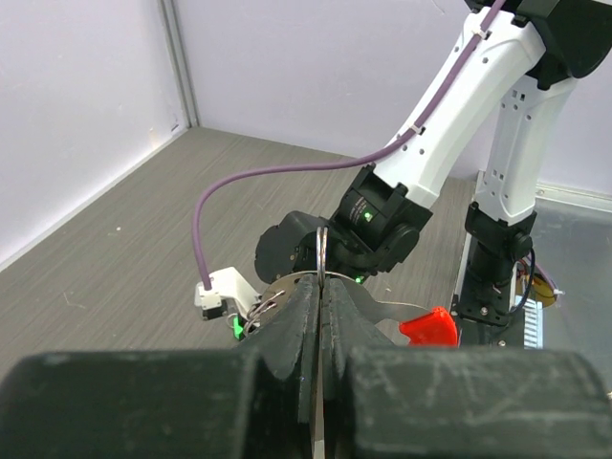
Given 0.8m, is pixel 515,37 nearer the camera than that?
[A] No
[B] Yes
B
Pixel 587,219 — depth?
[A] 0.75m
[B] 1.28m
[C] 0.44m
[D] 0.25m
A
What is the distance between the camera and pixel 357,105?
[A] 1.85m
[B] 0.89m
B
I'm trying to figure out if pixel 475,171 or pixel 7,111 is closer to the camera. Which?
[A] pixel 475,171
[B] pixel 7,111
B
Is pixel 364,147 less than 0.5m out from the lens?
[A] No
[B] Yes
A
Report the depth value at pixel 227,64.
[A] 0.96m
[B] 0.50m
A
